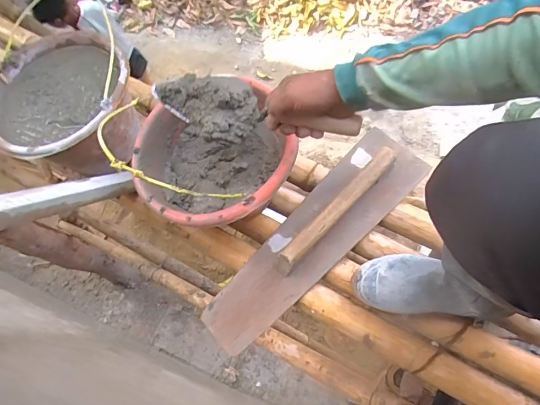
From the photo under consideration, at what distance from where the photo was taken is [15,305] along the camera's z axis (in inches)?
88.83

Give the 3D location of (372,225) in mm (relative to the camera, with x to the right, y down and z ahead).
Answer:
(207, 46, 775)

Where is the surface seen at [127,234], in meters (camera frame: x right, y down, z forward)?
(-0.557, 0.127, 1.508)

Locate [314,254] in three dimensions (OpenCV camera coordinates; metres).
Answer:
(0.087, 0.102, 0.751)

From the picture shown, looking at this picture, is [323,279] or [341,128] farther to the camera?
[323,279]

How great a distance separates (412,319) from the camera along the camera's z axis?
71.8cm

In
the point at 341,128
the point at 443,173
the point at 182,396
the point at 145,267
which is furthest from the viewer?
the point at 182,396

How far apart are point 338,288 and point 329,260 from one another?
0.056 meters

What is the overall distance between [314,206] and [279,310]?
8.53 inches

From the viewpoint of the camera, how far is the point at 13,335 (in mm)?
1666

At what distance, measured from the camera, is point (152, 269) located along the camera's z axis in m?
1.592

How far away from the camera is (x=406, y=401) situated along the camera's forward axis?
0.737m

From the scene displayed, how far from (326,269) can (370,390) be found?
0.924 feet

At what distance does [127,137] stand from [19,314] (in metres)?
1.809

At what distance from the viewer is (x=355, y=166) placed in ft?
2.699

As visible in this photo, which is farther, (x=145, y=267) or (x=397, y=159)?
(x=145, y=267)

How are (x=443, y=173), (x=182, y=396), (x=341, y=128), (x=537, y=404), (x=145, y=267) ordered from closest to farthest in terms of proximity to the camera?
(x=443, y=173), (x=341, y=128), (x=537, y=404), (x=145, y=267), (x=182, y=396)

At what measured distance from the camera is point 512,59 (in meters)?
0.361

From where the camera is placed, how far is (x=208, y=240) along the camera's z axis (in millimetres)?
811

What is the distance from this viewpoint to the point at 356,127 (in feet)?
1.686

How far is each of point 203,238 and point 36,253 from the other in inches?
70.63

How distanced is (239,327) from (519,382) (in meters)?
0.497

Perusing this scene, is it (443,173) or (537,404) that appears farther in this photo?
(537,404)
